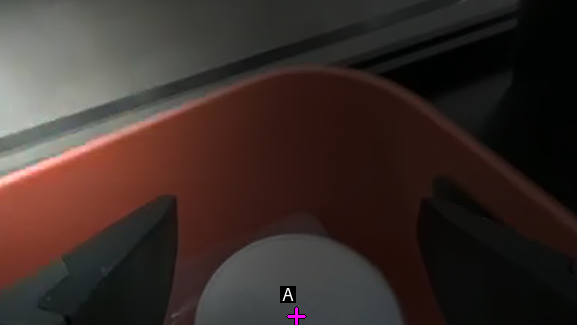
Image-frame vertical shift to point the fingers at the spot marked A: Down
